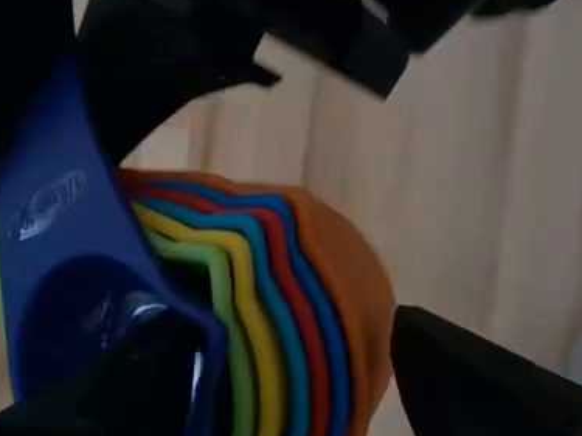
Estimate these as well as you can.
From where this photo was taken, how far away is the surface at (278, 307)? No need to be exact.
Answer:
approx. 8 centimetres
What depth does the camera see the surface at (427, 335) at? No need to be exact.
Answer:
approx. 9 centimetres
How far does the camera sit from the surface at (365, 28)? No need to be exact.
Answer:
approx. 14 centimetres
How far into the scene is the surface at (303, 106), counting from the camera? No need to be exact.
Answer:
approx. 38 centimetres
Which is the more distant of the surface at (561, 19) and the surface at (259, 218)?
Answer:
the surface at (561, 19)
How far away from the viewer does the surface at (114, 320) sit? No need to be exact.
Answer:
approx. 10 centimetres
